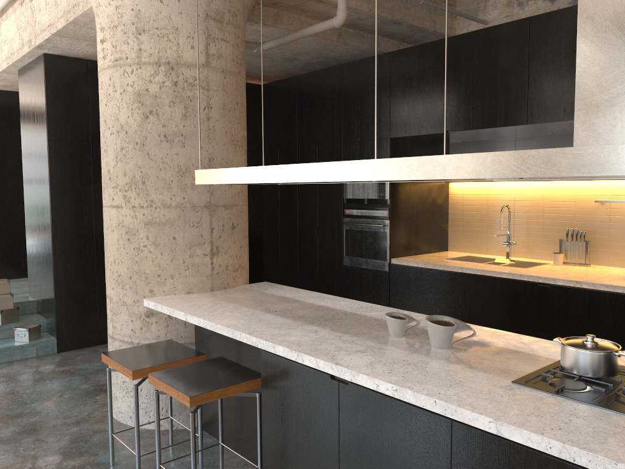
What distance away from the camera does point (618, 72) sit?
166 centimetres

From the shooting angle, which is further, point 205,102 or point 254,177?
point 205,102

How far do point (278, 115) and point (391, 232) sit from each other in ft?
7.49

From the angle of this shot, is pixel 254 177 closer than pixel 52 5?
Yes

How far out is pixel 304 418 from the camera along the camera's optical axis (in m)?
2.43

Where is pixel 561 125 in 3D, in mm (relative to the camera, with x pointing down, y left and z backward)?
(-892, -2041, -4524)

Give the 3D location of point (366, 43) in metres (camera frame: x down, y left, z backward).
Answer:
(-2.04, -0.58, -5.90)

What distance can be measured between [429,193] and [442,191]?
0.23 metres

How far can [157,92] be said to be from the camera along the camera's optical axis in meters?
3.67

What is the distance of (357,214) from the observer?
5956mm

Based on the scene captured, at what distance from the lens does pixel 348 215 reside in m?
6.06

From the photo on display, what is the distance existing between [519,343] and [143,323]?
2.47 metres

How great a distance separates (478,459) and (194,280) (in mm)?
2483

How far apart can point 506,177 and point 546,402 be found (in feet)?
2.52

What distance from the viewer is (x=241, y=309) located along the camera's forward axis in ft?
10.8

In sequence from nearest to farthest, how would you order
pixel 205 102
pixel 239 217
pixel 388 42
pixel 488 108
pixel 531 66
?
pixel 205 102 → pixel 239 217 → pixel 531 66 → pixel 488 108 → pixel 388 42

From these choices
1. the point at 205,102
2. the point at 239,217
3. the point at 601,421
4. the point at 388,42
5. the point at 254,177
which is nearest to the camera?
the point at 601,421

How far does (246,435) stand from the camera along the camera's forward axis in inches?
134

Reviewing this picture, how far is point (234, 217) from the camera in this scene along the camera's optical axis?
13.2ft

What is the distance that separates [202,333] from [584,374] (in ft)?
8.06

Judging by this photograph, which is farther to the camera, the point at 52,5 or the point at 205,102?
the point at 52,5

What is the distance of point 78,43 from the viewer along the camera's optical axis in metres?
5.08

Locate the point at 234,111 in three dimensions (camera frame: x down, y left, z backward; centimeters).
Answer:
(-89, 56, -397)
